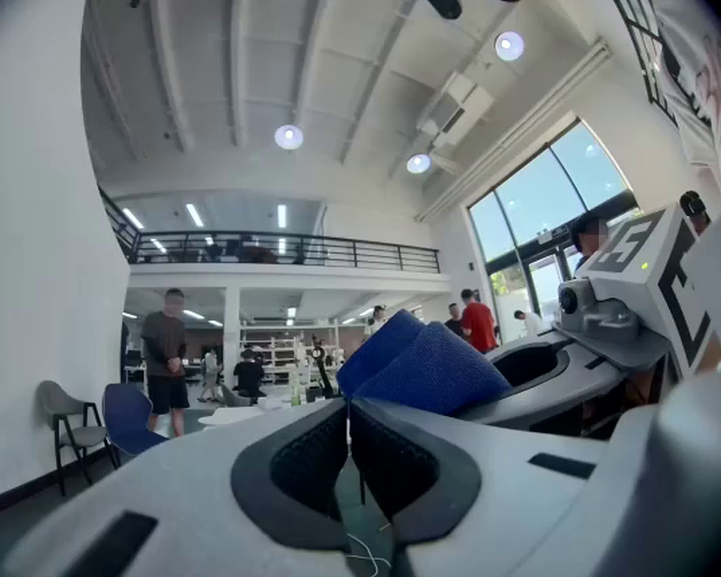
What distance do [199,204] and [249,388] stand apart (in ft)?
19.681

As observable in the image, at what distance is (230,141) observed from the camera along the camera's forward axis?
409.2cm

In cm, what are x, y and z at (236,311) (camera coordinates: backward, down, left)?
(-334.7, 42.4, 227.6)

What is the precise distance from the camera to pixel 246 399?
1.681m

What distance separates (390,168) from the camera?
550.6cm

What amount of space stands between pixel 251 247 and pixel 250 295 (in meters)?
1.280

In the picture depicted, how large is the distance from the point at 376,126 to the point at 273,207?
3921 millimetres

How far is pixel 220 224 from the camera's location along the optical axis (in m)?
6.215

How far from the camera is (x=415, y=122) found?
161.58 inches

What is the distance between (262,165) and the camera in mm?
4478

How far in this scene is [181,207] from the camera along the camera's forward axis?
4944 millimetres

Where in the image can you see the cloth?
(422, 364)

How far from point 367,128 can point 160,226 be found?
7411 mm

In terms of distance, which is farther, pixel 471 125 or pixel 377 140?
pixel 377 140

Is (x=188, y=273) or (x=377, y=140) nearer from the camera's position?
(x=188, y=273)

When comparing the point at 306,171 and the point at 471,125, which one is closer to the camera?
the point at 471,125

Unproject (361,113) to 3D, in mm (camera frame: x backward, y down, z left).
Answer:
(-3866, -4011, -103)

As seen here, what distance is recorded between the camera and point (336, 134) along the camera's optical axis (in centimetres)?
453.5
